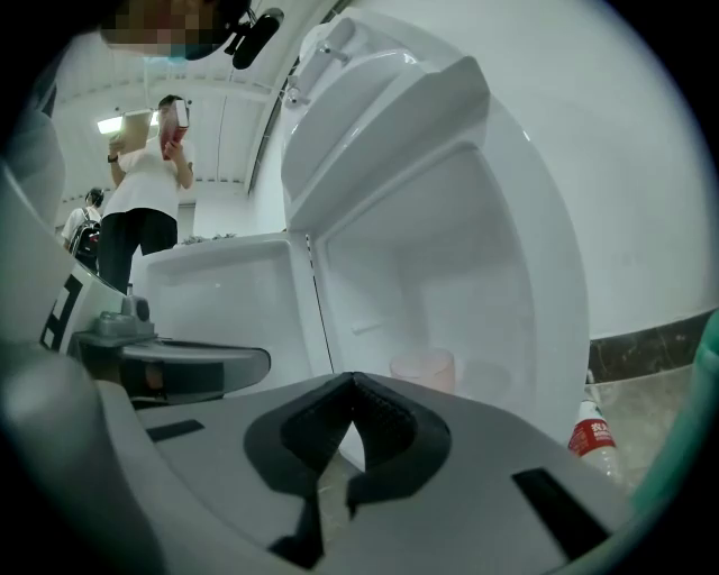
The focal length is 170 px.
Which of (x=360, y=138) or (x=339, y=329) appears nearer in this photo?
(x=360, y=138)

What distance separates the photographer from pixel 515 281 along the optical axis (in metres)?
0.192

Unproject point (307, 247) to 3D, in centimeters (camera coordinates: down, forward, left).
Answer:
(-6.5, 25.9, 8.3)

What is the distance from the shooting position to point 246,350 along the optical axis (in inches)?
4.16

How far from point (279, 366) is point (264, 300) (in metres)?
0.109

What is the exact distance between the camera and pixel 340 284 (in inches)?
10.23

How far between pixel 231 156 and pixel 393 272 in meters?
3.106

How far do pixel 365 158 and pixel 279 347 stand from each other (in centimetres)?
27.9

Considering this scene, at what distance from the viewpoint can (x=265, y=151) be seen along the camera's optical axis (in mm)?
1692

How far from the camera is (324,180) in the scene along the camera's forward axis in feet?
0.530

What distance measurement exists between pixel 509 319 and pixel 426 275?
0.158 m

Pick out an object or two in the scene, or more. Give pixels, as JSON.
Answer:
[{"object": "standing person", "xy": [139, 213]}]

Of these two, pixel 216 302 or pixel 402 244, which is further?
pixel 402 244

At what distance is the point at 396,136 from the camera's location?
116mm

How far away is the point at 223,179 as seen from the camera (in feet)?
6.934

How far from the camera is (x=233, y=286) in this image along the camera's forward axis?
232 mm

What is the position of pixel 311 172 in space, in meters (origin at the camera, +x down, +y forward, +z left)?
(-0.131, 0.166, 0.054)
